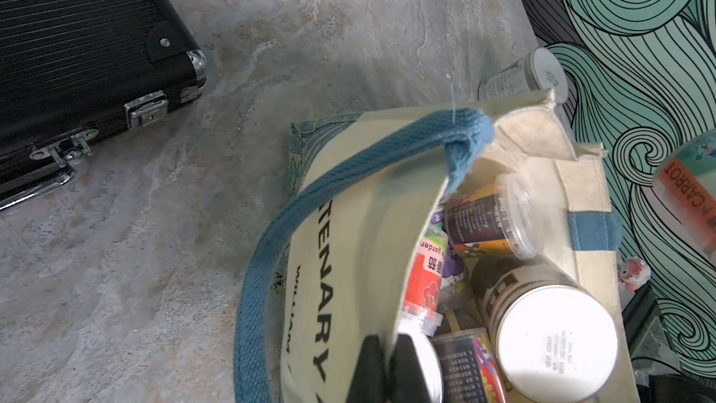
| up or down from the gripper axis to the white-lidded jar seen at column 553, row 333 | Down. |
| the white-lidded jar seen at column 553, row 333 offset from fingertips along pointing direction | 9.1cm. |
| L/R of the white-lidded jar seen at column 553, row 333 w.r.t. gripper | Right. |
